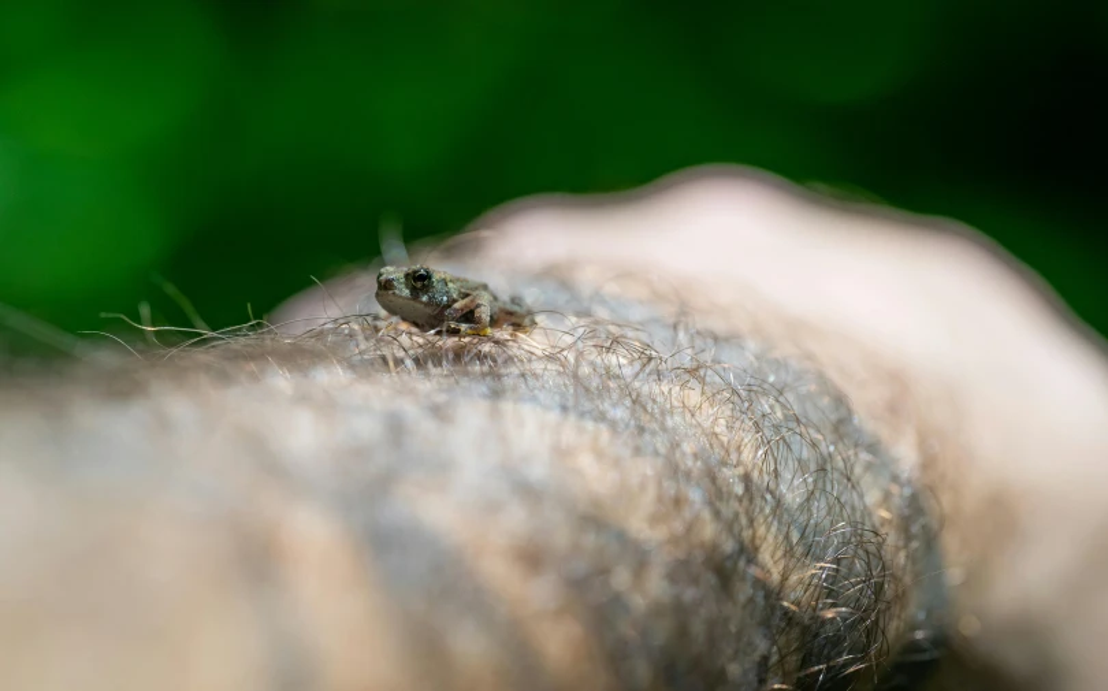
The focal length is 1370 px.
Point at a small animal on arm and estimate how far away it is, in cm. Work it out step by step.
Location: (446, 301)
Endpoints: (378, 286), (534, 322)
Apparent size = √((534 − 378)² + (322 − 286)²) = 160 px
Real size ≈ 1.3 cm
Distance from the camera = focal length × real size ÷ apparent size = 1370 × 1.3 ÷ 160 = 11.1 cm
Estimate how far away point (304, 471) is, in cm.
7.9
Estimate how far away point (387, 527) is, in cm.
7.8
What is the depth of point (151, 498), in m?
0.074
